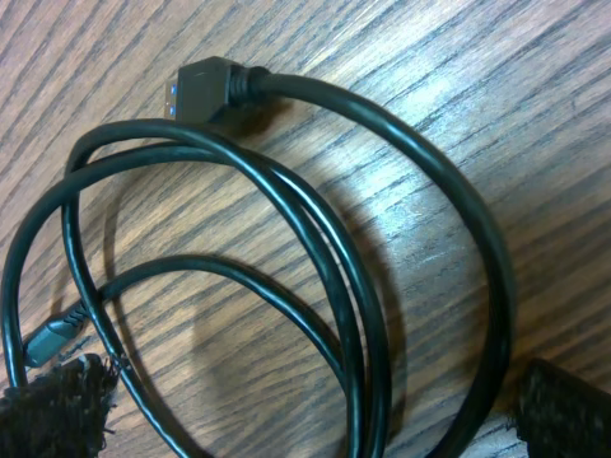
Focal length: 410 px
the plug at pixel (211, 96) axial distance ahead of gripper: 3.8 centimetres.
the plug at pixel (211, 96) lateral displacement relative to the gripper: Left by 2.8 centimetres.
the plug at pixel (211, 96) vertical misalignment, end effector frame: Up by 5.8 centimetres.
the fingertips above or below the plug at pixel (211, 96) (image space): Below.
